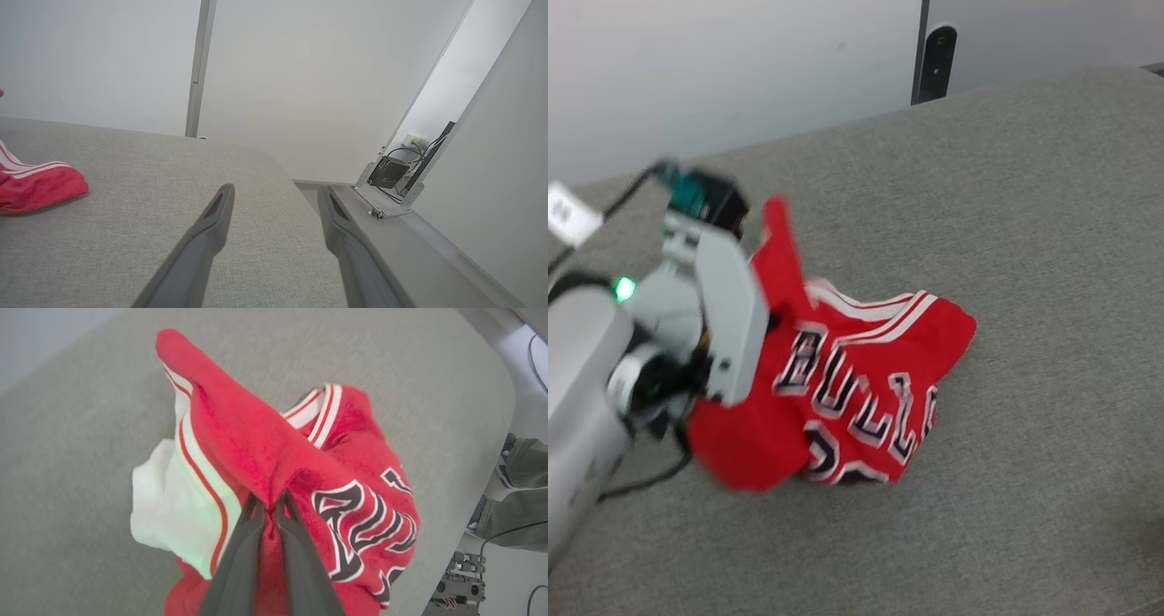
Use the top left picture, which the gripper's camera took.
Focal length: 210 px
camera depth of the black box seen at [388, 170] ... 128.7 centimetres
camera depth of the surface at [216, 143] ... 50.0 centimetres
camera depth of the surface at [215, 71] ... 62.8 centimetres
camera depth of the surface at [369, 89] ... 83.0 centimetres
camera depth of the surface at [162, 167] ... 34.8 centimetres
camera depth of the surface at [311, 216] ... 36.2 centimetres
